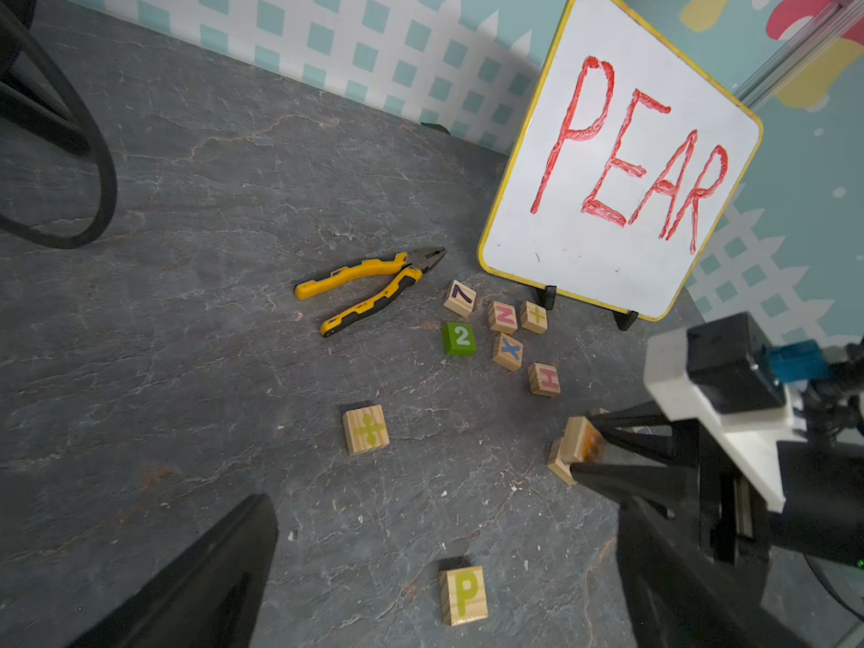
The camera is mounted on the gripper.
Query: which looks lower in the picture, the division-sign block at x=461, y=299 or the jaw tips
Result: the jaw tips
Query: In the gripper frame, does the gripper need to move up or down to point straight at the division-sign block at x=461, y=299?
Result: down
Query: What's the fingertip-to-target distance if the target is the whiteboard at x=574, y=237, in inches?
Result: roughly 16.2in
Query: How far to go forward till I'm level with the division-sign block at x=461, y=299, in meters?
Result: roughly 0.301m
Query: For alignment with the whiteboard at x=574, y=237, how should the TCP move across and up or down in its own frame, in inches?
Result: right by 6.4in, then down by 1.5in
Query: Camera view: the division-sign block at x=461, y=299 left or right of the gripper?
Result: right
